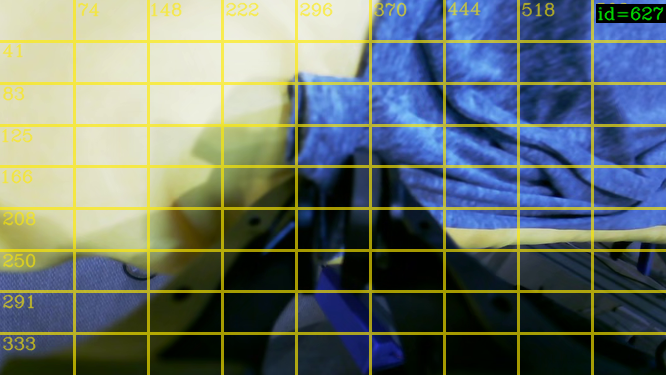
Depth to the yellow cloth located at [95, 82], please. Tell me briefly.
8.5cm from the camera.

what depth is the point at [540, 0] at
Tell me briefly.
About 13.6cm from the camera.

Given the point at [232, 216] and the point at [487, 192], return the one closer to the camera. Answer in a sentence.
The point at [232, 216] is closest.

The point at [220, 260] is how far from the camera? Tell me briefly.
About 7.2cm from the camera.

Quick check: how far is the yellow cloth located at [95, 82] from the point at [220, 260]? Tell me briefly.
About 5.7cm, straight-line.

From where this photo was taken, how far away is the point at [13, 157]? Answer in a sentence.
I'd estimate 8.3cm.

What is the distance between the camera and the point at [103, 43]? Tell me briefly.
Maybe 8.3cm.

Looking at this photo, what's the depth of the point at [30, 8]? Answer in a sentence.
The camera is 7.5cm from the point at [30, 8].

